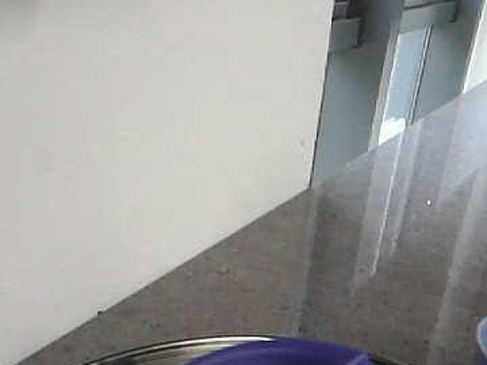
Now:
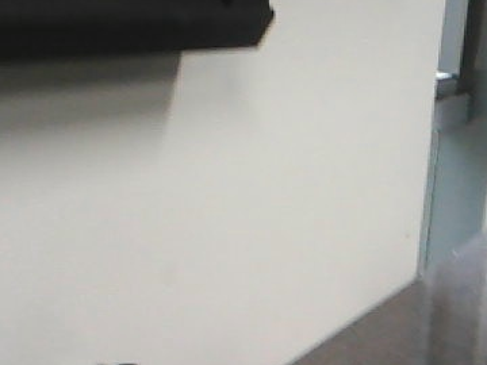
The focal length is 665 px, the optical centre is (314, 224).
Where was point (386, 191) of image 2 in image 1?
[279, 93]
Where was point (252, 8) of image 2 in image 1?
out of view
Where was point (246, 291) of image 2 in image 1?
[134, 186]
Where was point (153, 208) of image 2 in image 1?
[26, 83]
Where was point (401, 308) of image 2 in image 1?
[293, 215]
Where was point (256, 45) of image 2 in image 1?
out of view
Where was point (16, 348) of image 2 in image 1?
out of view
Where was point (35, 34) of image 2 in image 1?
out of view
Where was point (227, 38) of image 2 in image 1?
out of view
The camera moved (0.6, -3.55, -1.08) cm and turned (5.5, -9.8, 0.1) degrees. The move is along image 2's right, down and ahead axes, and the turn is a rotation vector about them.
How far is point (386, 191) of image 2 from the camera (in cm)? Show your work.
Same point in image 1: (279, 93)
Lens distortion: small
Corrected for the turn = (279, 93) rotated by (-5.5, 9.8, -0.1) degrees = (393, 158)
Disparity in y = 158 − 191 = -33 px
Pixels from centre = 158 − 224 = -66 px
Depth = (focal length × move down − pixels from centre × move ahead) / disparity = (665 × (-3.55) − (-66) × (-1.08)) / (-33) = (-2360.75 − 71.28) / (-33) = -2432.03 / (-33) = 73.7 cm
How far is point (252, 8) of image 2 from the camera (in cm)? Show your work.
Same point in image 1: out of view, so can't triangulate
Estimated depth ≈ 39.4 cm
